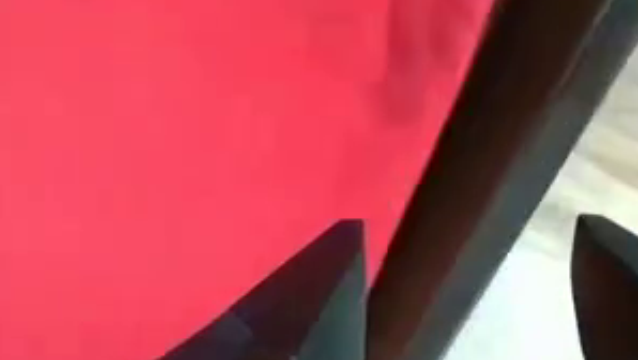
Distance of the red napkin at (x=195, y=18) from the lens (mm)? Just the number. 144
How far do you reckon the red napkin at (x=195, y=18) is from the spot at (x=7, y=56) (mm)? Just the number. 42
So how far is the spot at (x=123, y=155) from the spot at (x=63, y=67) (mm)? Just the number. 23
